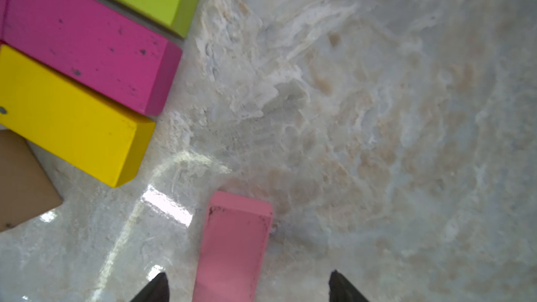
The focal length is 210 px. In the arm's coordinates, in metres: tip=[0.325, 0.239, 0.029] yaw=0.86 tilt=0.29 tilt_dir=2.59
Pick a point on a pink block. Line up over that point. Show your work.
Pink block: pixel (231, 261)
Going straight down, the gripper lands at: (253, 281)
Error right in the image ≈ -0.010 m
Error up in the image ≈ 0.009 m
Image right, in the arm's axes = (cos(yaw), sin(yaw)) = (cos(0.86), sin(0.86)) = (0.652, 0.758)
Image up, in the arm's axes = (-sin(yaw), cos(yaw)) = (-0.758, 0.652)
Move = error right × image right + error up × image up = -0.010 × (0.652, 0.758) + 0.009 × (-0.758, 0.652) = (-0.013, -0.002) m
Goal = tip + move = (0.325, 0.239) + (-0.013, -0.002) = (0.312, 0.237) m
Length of the move = √((-0.013)² + (-0.002)²) = 0.013 m
Lined up before moving (within 0.02 m)? 0.013 < 0.02, so yes
